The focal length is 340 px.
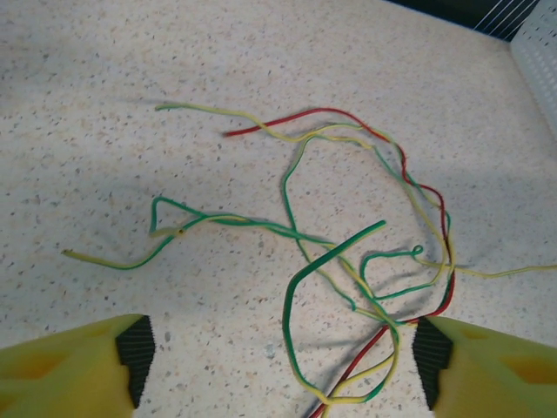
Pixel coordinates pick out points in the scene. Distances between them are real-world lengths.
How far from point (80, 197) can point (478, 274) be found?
1.079 feet

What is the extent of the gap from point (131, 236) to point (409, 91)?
33.8 centimetres

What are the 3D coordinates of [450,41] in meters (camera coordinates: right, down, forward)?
(0.245, -0.238, 0.478)

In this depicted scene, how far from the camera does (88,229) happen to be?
20.5 centimetres

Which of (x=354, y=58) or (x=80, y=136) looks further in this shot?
(x=354, y=58)

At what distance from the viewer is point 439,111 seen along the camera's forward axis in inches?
15.54

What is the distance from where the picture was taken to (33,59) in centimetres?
23.7

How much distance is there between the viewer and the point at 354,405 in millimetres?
219

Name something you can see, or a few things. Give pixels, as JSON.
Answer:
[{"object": "red strand", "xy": [403, 164]}]

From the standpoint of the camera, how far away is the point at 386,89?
37.5 centimetres

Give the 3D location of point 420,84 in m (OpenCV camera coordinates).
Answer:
(0.170, -0.148, 0.403)

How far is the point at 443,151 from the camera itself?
36.6cm

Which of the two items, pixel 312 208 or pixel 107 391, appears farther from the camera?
pixel 312 208

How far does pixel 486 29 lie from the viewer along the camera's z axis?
55.1 centimetres

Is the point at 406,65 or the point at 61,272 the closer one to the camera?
the point at 61,272

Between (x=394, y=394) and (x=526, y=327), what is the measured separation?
0.533 ft

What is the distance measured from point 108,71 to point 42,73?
0.043m

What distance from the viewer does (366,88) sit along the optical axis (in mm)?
362
